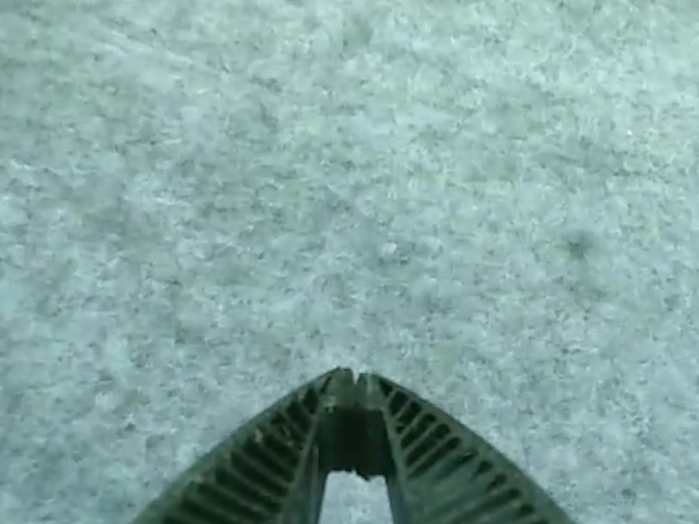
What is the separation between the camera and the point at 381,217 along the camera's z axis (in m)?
0.180

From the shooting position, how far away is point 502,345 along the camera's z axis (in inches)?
6.75

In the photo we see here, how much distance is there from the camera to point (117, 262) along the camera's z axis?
168 mm

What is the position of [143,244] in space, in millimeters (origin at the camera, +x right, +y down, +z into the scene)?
(-53, -5, 170)

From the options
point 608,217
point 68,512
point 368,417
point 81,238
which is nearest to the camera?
point 368,417

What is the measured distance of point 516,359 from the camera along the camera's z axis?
0.559ft

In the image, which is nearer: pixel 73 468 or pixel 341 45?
pixel 73 468

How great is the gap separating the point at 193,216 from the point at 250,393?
50mm

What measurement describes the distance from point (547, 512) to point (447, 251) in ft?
0.327

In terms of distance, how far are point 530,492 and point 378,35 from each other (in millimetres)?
153

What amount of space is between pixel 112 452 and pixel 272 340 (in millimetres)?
44

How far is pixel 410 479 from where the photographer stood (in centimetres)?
9.6

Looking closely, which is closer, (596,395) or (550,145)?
(596,395)

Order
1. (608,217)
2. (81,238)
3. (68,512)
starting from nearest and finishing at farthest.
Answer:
(68,512) < (81,238) < (608,217)

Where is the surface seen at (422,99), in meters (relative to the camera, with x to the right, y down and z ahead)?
(0.022, -0.050, 0.195)

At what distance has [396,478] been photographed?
99 millimetres

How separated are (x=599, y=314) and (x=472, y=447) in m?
0.093

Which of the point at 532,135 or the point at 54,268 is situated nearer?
the point at 54,268

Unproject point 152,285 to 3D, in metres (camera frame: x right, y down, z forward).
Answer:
(-0.050, 0.006, 0.167)

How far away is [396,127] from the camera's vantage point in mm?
191

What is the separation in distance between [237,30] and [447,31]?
0.066 meters

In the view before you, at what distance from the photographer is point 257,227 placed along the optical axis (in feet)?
0.574

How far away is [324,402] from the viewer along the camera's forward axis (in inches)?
4.61
